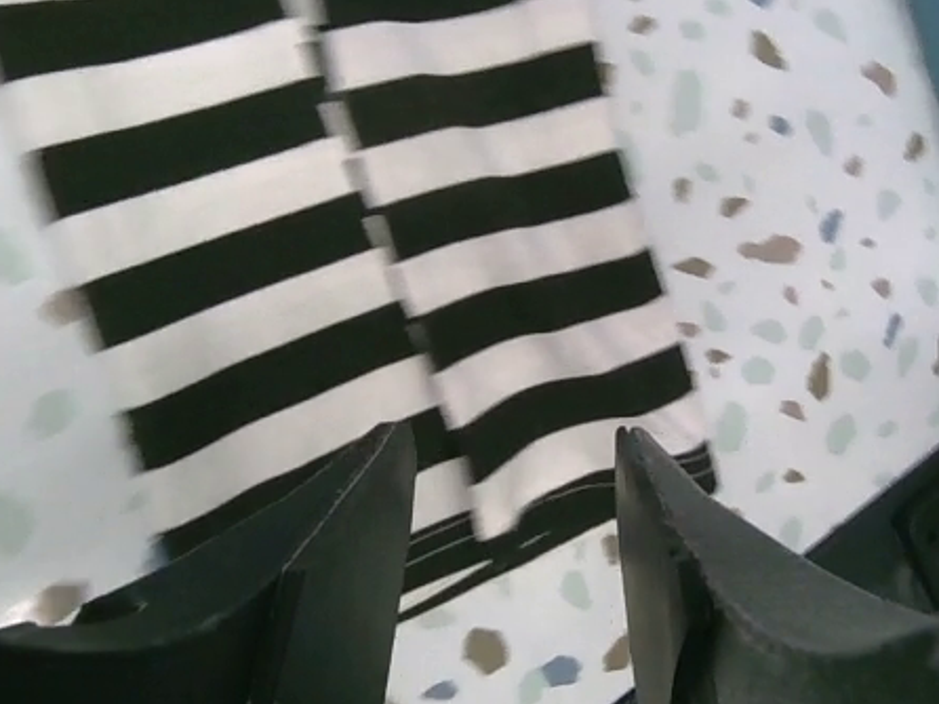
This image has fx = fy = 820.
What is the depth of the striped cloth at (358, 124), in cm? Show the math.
Actual size ≈ 19.0 cm
Endpoints: (50, 235), (590, 42)
Apparent size = √((590 - 50)² + (235 - 42)²) = 573 px
Distance = focal length × actual size / apparent size = 820 × 19.0 / 573 = 27.2 cm
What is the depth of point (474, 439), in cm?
28.9
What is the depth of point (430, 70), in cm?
28.2
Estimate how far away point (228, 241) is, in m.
0.256
